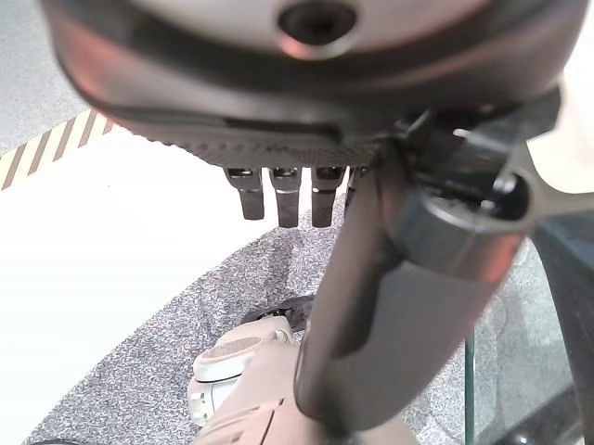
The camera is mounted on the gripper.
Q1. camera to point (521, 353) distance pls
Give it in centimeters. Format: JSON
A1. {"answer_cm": 65.6}

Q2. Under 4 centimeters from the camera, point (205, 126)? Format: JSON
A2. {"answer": false}

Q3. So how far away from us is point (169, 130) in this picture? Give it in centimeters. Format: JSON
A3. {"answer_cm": 6.3}

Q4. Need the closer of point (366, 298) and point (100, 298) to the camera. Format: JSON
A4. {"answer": "point (366, 298)"}

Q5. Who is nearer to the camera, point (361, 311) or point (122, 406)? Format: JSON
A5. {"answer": "point (361, 311)"}

